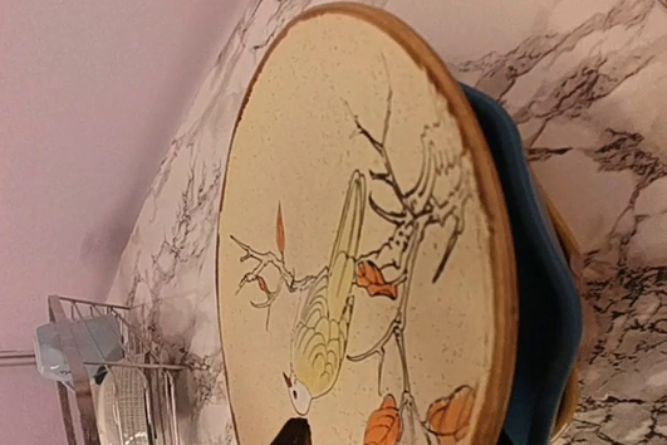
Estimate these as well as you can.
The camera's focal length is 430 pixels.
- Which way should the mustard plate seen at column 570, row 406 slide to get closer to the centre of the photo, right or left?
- Left
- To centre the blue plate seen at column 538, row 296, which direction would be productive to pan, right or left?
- Right
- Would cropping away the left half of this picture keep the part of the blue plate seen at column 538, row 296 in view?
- Yes
